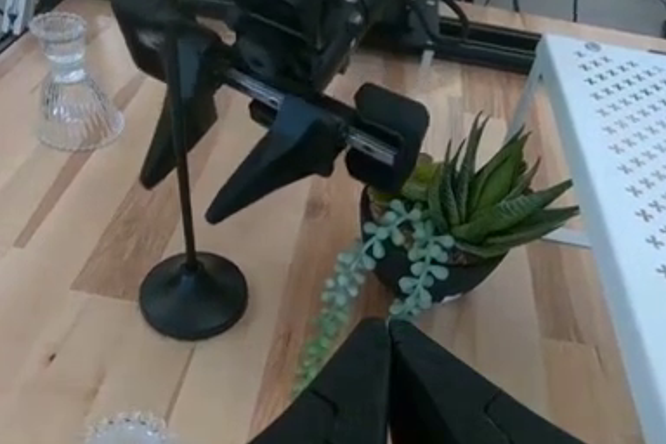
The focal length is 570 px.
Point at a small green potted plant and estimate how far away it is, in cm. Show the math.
Position in the image: (443, 228)
Edges: (371, 190), (442, 300)
Apparent size = sqrt((442 - 371)**2 + (300 - 190)**2) = 131 px
Real size ~ 8.1 cm
Distance from the camera = focal length * real size / apparent size = 570 * 8.1 / 131 = 35.2 cm
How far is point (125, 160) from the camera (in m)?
0.446
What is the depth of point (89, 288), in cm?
35.6
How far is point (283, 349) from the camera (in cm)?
34.4
